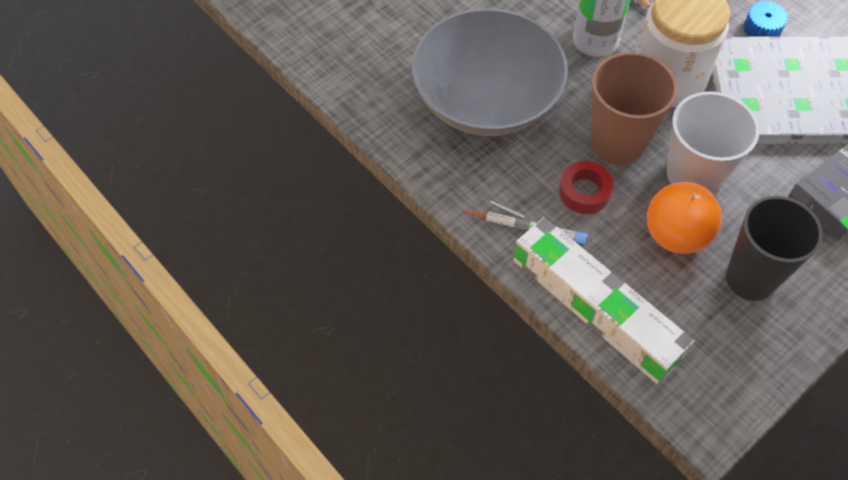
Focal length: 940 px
range the gear at (765, 20) to the pencil at (524, 224) ... 39.1 centimeters
distance camera to the pencil at (524, 224) ... 95.7 centimeters
deeper of the point at (682, 247) and the gear at (765, 20) ... the gear at (765, 20)
sensor-to-box at (602, 300) distance ... 87.9 centimeters
